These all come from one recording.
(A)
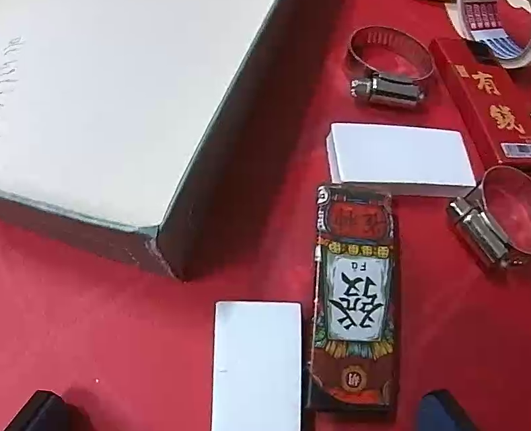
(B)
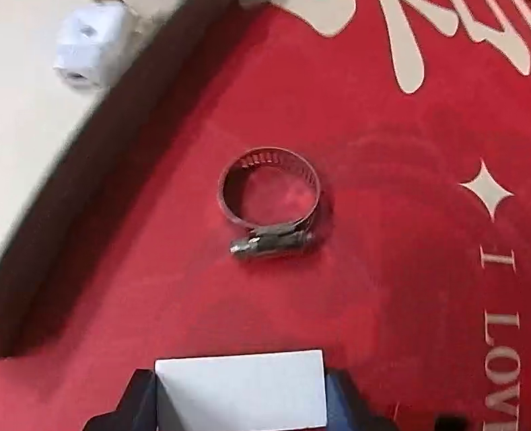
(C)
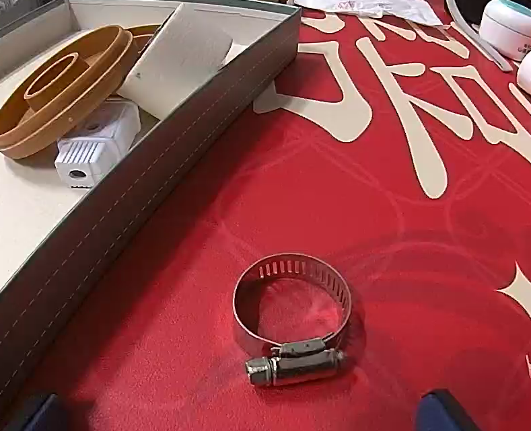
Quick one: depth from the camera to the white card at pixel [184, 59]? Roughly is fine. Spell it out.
Six inches
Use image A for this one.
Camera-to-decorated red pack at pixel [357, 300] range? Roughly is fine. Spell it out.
Four inches
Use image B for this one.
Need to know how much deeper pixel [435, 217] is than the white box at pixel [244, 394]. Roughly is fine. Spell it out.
Two inches
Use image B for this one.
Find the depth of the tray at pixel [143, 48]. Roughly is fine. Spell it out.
Six inches
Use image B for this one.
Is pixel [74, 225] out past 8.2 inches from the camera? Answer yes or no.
No
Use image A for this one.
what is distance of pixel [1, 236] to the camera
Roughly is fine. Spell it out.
Five inches
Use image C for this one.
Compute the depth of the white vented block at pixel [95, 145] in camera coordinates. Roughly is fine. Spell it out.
Six inches
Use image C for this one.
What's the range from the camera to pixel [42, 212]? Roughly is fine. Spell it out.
Six inches
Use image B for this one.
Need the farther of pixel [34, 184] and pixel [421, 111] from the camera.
Pixel [421, 111]
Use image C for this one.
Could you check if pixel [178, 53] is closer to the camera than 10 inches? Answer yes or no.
Yes
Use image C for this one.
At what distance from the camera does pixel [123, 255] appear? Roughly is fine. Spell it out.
Six inches
